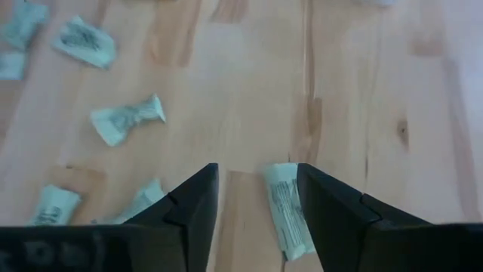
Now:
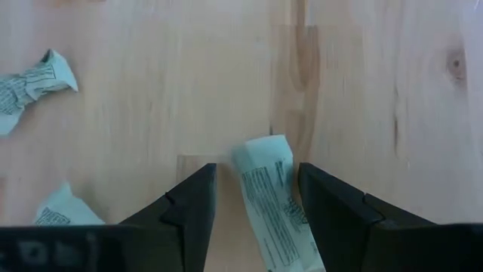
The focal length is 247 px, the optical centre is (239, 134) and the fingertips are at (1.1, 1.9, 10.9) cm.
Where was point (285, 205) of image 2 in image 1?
[297, 206]
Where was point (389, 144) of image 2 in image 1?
[362, 176]
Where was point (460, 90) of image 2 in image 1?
[405, 146]
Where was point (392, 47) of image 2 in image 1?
[365, 115]
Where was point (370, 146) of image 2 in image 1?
[351, 176]
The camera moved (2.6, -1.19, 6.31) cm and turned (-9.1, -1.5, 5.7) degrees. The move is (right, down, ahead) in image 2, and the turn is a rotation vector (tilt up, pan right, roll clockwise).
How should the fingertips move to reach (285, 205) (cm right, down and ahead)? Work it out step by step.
Match in image 1: (297, 206)
Lens distortion: small
Without the rotation = (297, 206) rotated by (9.1, 1.5, -5.7) degrees = (307, 159)
Shift in y = 159 - 205 = -46 px
Pixels from centre = 159 - 134 = 25 px
Depth = (focal length × move down - pixels from centre × move ahead) / shift = (247 × (-1.19) - 25 × 6.31) / (-46) = (-293.93 - 157.75) / (-46) = -451.68 / (-46) = 9.8 cm
Right of the camera = (x - centre x) × depth / focal length = (285 - 239) × 9.8 / 247 = 1.8 cm
Down from the camera = (y - centre y) × depth / focal length = (205 - 134) × 9.8 / 247 = 2.8 cm
From the fingertips = (right, down, depth) - fingertips = (1.8, 2.8, 9.8) - (1.1, 1.9, 10.9) = (0.7, 0.9, -1.1) cm
Between the fingers? yes
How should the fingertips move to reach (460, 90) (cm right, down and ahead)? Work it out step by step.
Match in image 1: (405, 146)
Lens distortion: small
Without the rotation = (405, 146) rotated by (9.1, 1.5, -5.7) degrees = (415, 89)
Shift in x = 415 - 460 = -45 px
Pixels from centre = 415 - 239 = 176 px
Depth = (focal length × move right - pixels from centre × move ahead) / shift = (247 × 2.6 - 176 × 6.31) / (-45) = (642.2 - 1110.56) / (-45) = -468.36 / (-45) = 10.4 cm
Right of the camera ≈ 9.5 cm
Down from the camera ≈ -1.9 cm
From the fingertips = (right, down, depth) - fingertips = (9.5, -1.9, 10.4) - (1.1, 1.9, 10.9) = (8.4, -3.8, -0.5) cm
Between the fingers? no
